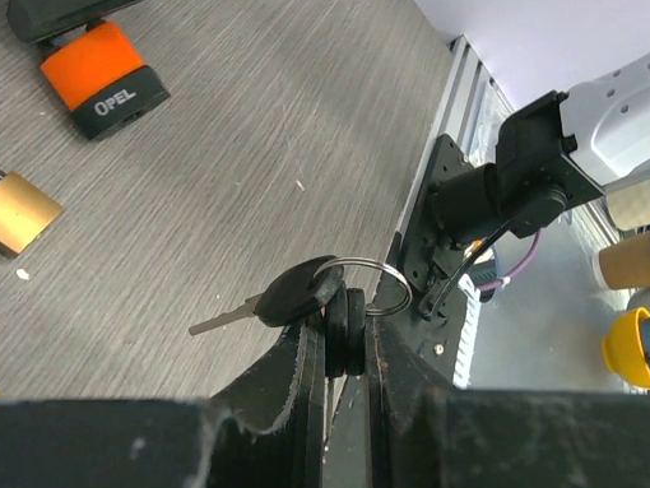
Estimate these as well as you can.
Give the depth of pixel (297,316) relative to the camera.
Around 0.124 m.
whats closer to the camera pixel (125,83) or pixel (528,460)
Pixel (528,460) is closer to the camera.
Is pixel (320,24) farther from the camera than pixel (575,478), or is it the other way around?
Looks like pixel (320,24).
camera to pixel (553,187) distance pls
Roughly 0.364 m from the viewpoint.
Give the depth of pixel (92,292) relative to the camera.
0.242 m.
Measure the straight-line distance from pixel (575,478) to pixel (320,24).
Just about 0.458 m.
